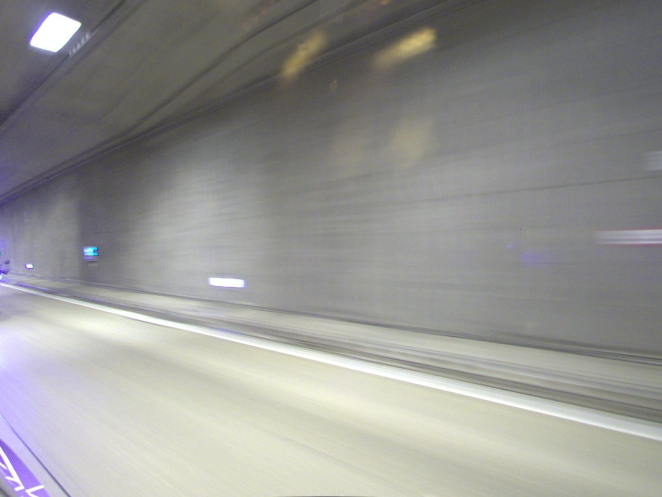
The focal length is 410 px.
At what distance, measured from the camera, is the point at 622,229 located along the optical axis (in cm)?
479

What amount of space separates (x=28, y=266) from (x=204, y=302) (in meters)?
19.1

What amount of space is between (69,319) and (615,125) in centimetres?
1120

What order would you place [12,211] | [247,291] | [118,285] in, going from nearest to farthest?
[247,291]
[118,285]
[12,211]

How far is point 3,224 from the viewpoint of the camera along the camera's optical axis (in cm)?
2875

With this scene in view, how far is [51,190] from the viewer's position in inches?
771

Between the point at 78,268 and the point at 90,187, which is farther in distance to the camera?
the point at 78,268

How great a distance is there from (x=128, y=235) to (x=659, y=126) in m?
13.7

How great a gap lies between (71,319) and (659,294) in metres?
11.1

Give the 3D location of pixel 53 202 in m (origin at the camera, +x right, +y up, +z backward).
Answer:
(-13.11, 2.10, -19.45)

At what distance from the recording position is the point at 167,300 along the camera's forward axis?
11.9 metres

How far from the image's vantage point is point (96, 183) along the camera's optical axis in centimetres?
1542

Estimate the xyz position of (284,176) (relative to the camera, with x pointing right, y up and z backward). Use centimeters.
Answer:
(-95, 143, -846)

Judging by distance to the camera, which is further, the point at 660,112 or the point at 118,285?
the point at 118,285

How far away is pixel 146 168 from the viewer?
1258cm

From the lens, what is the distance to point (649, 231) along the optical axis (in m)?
4.58

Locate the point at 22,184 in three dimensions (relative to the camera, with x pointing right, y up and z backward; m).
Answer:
(-15.96, 3.24, -21.26)

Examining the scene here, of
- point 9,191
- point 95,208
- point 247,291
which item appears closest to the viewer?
point 247,291

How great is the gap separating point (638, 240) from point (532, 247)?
113cm

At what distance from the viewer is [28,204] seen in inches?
901

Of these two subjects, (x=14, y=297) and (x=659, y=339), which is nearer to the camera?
(x=659, y=339)

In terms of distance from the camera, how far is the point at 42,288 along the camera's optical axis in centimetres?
1756

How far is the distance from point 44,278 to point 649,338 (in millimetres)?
24500
